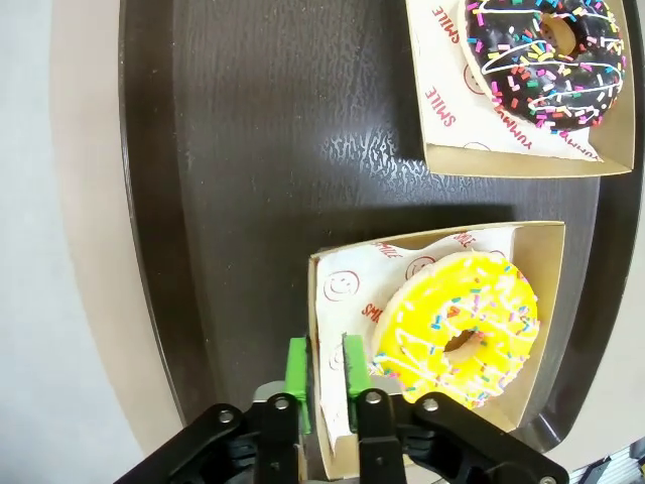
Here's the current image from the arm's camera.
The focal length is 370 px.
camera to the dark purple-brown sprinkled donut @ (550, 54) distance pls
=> about 12.1 cm
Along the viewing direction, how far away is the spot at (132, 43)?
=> about 13.8 cm
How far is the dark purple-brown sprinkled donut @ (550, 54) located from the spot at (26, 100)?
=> about 29.1 cm
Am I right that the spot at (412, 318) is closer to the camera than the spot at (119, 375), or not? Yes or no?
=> yes
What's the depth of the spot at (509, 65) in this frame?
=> about 12.7 cm
